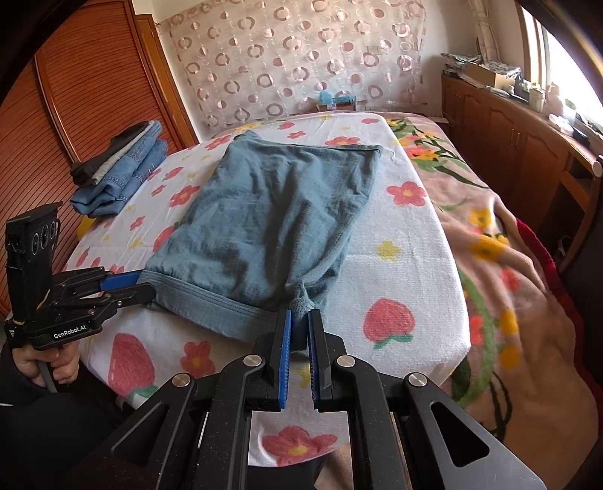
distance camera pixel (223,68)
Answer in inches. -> about 59.0 inches
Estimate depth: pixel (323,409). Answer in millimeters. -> about 69 millimeters
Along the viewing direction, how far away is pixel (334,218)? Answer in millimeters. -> about 205 millimeters
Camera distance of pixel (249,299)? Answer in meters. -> about 0.171 meters
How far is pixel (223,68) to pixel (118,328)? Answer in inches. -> about 89.2 inches
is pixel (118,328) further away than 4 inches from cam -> yep
